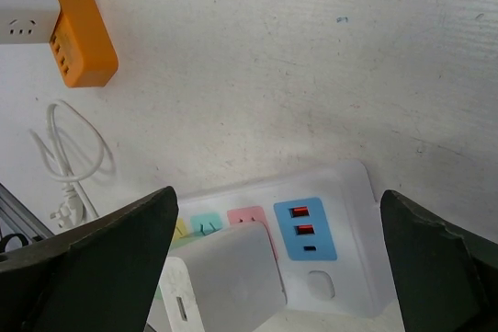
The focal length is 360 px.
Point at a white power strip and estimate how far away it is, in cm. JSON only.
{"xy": [321, 216], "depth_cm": 18.3}
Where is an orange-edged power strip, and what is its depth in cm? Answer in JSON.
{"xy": [82, 45], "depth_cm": 30.3}
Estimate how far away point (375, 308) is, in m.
0.180
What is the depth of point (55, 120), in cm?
44.3
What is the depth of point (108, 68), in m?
0.320
